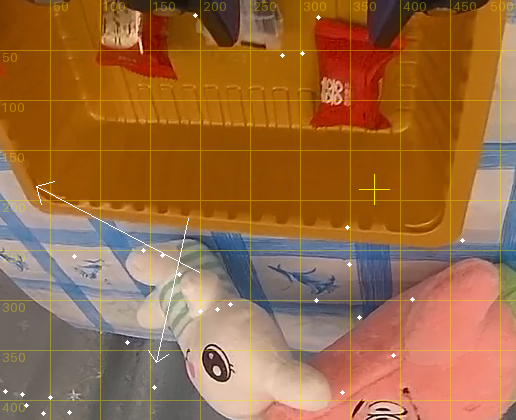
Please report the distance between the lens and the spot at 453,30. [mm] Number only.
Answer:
215
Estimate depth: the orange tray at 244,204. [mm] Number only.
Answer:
316
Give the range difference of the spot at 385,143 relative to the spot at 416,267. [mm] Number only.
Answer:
-122
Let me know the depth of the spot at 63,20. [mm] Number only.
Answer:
307
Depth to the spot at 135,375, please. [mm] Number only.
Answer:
726
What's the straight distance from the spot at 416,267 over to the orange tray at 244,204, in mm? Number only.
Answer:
195
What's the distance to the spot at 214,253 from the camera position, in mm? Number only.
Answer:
483
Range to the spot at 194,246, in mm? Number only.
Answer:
451
